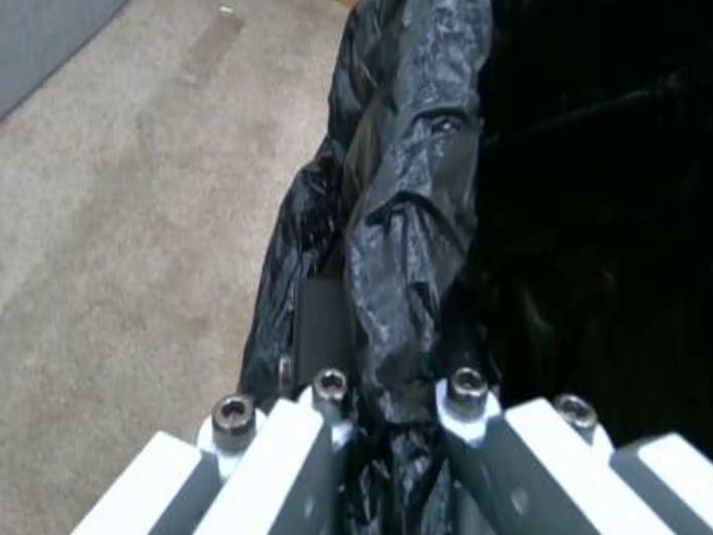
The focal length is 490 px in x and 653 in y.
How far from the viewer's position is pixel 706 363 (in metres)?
0.222

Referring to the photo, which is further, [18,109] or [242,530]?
[18,109]

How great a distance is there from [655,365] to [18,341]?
0.494m

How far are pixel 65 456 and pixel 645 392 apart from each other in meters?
0.420

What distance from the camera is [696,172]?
20.9cm

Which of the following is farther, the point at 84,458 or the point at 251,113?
the point at 251,113

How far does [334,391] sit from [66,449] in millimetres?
402

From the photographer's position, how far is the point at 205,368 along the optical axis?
488 mm

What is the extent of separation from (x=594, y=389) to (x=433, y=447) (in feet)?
0.573

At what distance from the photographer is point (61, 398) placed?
0.422 metres

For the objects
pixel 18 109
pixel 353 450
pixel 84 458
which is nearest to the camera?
pixel 353 450

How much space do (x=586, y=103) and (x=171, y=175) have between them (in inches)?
20.93

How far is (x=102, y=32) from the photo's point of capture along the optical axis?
719mm

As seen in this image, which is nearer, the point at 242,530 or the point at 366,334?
the point at 242,530

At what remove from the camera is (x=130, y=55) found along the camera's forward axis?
0.718 m

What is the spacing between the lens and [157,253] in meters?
0.544

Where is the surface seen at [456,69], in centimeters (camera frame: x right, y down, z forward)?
(2.5, -3.7, 12.4)

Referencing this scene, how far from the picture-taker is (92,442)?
412 millimetres

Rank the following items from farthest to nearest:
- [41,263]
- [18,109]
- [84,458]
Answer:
[18,109]
[41,263]
[84,458]

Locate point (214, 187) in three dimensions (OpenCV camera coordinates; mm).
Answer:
(-185, -79, 629)

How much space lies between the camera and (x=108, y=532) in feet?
0.208

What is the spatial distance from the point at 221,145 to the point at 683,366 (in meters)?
0.582

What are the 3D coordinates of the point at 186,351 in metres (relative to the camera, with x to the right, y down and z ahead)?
(-0.174, 0.064, 0.492)
